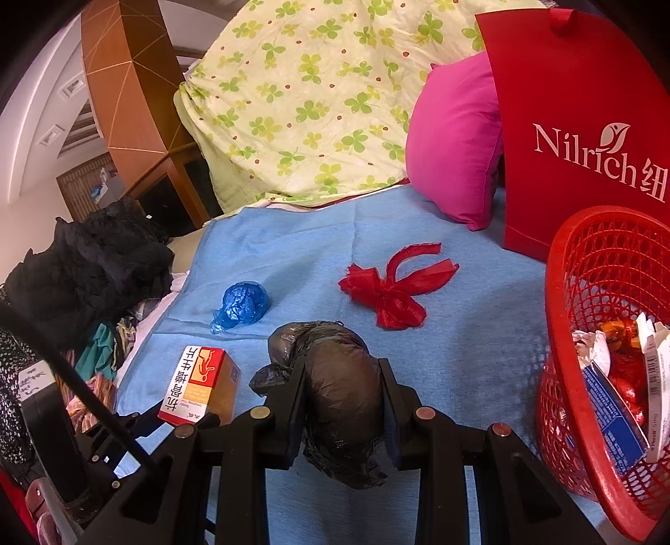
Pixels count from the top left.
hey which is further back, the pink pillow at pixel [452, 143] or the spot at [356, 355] the pink pillow at pixel [452, 143]
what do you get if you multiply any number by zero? you always get zero.
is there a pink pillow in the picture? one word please yes
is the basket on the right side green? no, the basket is red.
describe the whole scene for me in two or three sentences a black gripper is reaching over a blue sheet, with a dark plastic bag between its jaws. crumpled blue and red plastic and a small box lie nearby, with a red basket and a large red bag on the right. a clover-print quilt and a pink pillow are at the back, and a pile of dark clothing sits on the left.
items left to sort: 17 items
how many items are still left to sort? 17 items
